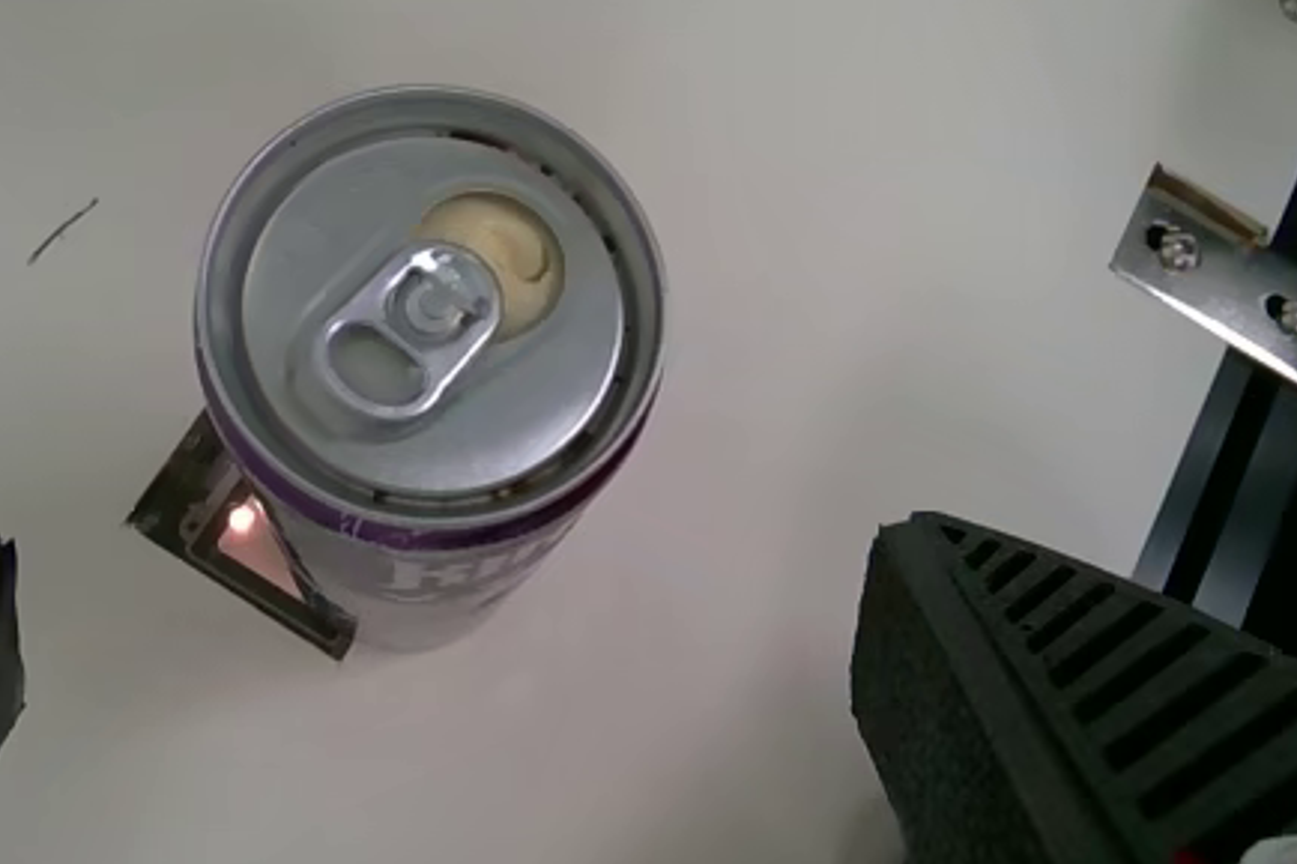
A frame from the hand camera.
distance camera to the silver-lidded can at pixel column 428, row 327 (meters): 0.13
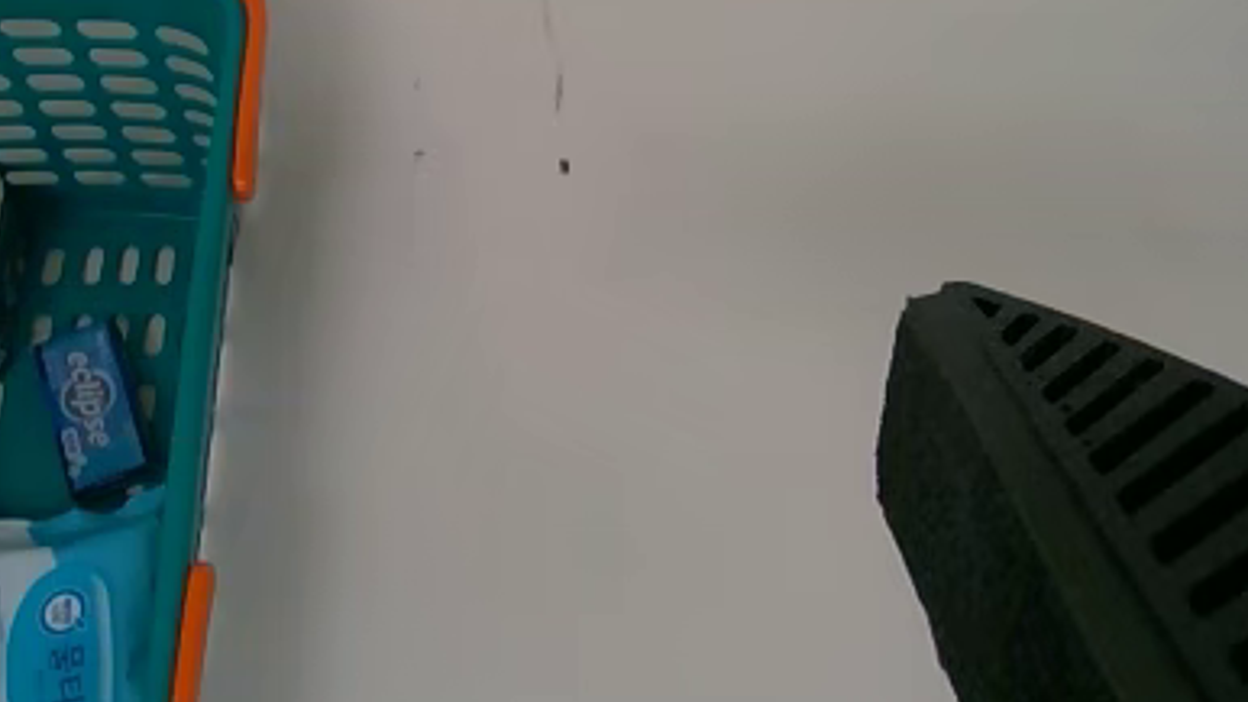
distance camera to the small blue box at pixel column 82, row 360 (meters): 0.58
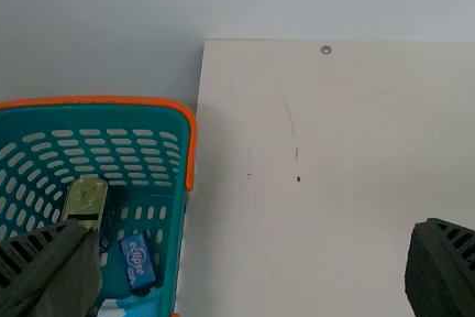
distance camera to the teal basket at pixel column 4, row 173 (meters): 0.51
